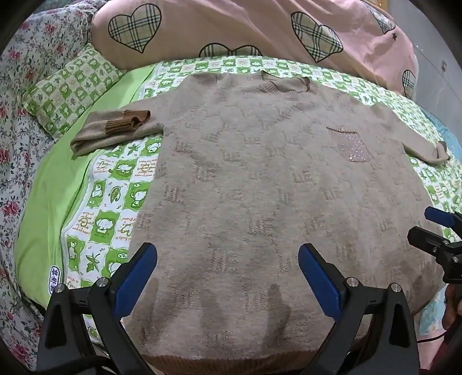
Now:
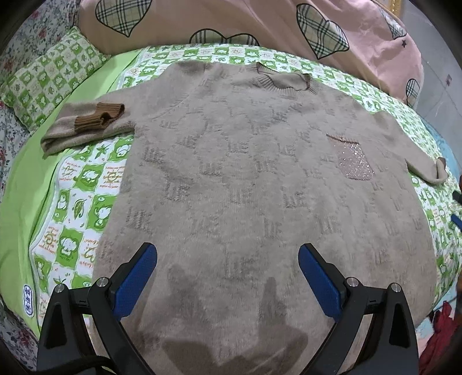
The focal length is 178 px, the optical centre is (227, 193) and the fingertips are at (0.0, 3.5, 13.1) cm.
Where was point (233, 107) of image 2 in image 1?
[245, 110]
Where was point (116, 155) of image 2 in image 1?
[148, 151]
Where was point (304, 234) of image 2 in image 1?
[312, 203]
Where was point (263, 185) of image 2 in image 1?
[275, 165]
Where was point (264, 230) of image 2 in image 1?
[279, 197]
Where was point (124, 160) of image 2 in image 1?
[156, 154]
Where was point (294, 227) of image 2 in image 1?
[303, 197]
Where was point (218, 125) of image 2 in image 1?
[233, 124]
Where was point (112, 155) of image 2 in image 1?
[144, 151]
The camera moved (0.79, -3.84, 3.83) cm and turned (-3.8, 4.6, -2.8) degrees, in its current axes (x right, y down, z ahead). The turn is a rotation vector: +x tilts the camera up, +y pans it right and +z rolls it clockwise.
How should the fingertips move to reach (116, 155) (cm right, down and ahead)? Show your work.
Same point in image 1: (148, 151)
Lens distortion: large, but it mostly cancels out here
Corrected for the turn = (148, 151) rotated by (3.8, -4.6, 2.8) degrees = (131, 132)
Parallax in y = 132 - 155 = -23 px
Pixels from centre = 132 - 193 = -61 px
Depth = (focal length * move down - pixels from centre * move ahead) / parallax = (178 * (-3.84) - (-61) * 3.83) / (-23) = (-683.52 - (-233.63)) / (-23) = -449.89 / (-23) = 19.6 cm
Right of the camera: about -14.4 cm
Down from the camera: about -5.0 cm
From the fingertips = (right, down, depth) - fingertips = (-14.4, -5.0, 19.6) - (0.0, 3.5, 13.1) = (-14.4, -8.5, 6.5) cm
Would closing now pinch that exact spot? no
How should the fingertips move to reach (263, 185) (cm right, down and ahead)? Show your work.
Same point in image 1: (275, 165)
Lens distortion: small
Corrected for the turn = (275, 165) rotated by (3.8, -4.6, 2.8) degrees = (262, 155)
Parallax in y = 155 - 185 = -30 px
Pixels from centre = 155 - 193 = -38 px
Depth = (focal length * move down - pixels from centre * move ahead) / parallax = (178 * (-3.84) - (-38) * 3.83) / (-30) = (-683.52 - (-145.54)) / (-30) = -537.98 / (-30) = 17.9 cm
Right of the camera = (x - centre x) * depth / focal length = (263 - 227) * 17.9 / 178 = 3.6 cm
Down from the camera = (y - centre y) * depth / focal length = (185 - 193) * 17.9 / 178 = -0.8 cm
From the fingertips = (right, down, depth) - fingertips = (3.6, -0.8, 17.9) - (0.0, 3.5, 13.1) = (3.6, -4.3, 4.8) cm
Would closing now pinch that exact spot? no
